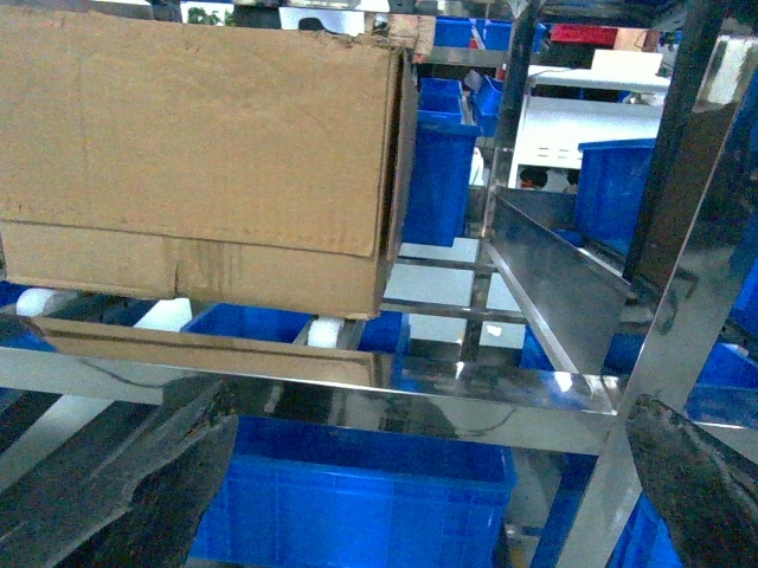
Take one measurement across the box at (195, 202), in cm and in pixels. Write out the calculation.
Physical size: about 19.3 cm
Opposite edges: (187, 297), (212, 26)
Size in pixels = sqrt((212 - 187)^2 + (297 - 26)^2) = 272 px
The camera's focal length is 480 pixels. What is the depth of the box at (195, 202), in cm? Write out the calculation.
Distance from the camera = focal length * physical size / size in pixels = 480 * 19.3 / 272 = 34.1 cm
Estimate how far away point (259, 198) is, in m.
0.337
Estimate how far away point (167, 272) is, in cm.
36.4
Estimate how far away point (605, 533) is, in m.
0.339
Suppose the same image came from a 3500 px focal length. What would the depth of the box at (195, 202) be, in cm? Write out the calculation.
Distance from the camera = focal length * physical size / size in pixels = 3500 * 19.3 / 272 = 248.3 cm
